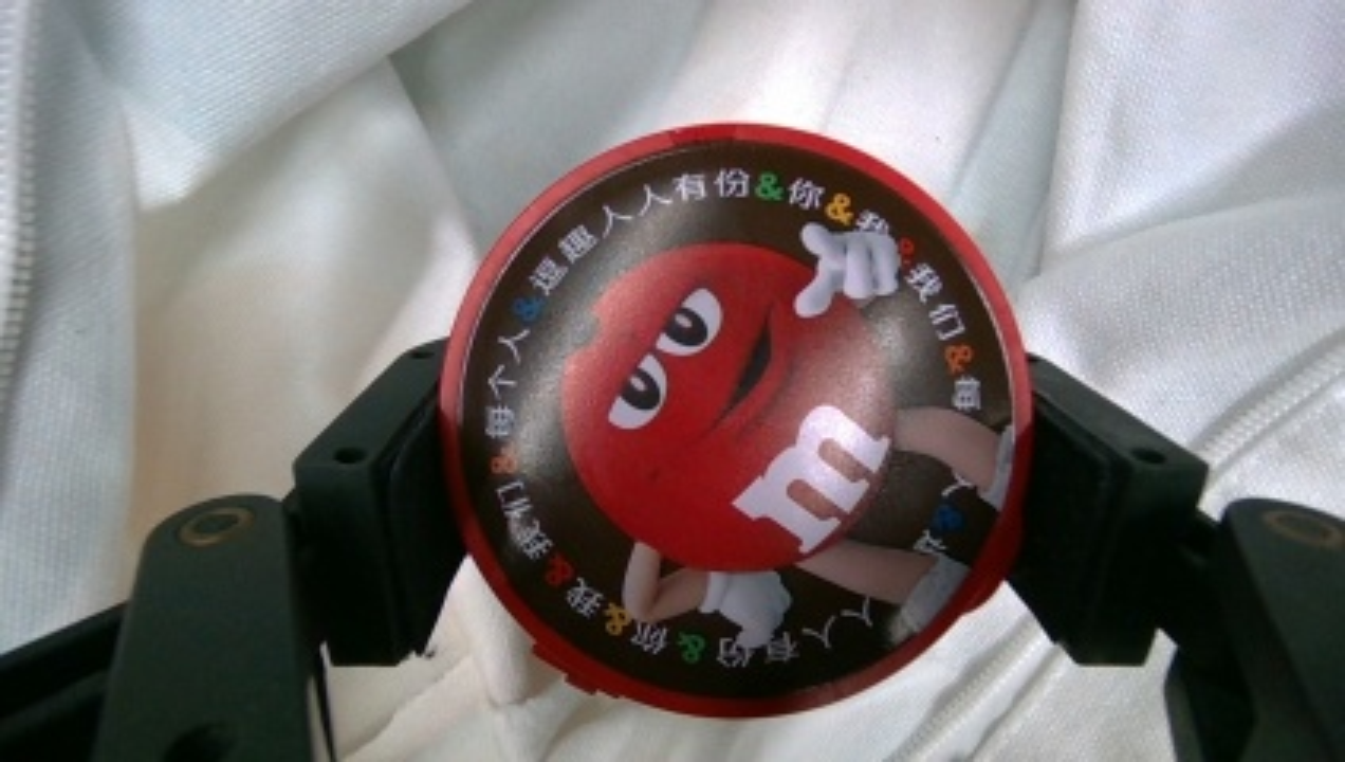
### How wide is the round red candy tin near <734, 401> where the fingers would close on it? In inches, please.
Close to 2.3 inches.

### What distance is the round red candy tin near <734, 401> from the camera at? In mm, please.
Depth: 67 millimetres.

